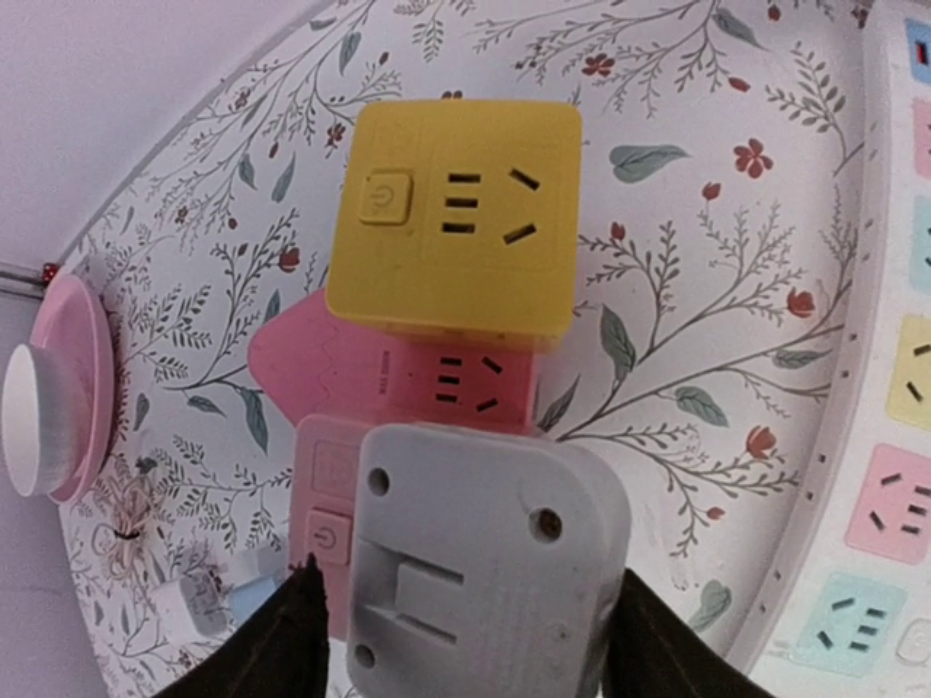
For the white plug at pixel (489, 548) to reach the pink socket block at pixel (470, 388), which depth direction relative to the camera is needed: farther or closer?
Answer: farther
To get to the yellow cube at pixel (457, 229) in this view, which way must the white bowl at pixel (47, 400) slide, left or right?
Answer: right
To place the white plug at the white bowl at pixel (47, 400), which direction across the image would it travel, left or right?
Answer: left
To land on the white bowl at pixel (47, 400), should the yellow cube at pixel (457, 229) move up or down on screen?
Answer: down
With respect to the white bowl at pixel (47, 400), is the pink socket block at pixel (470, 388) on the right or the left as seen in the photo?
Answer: right
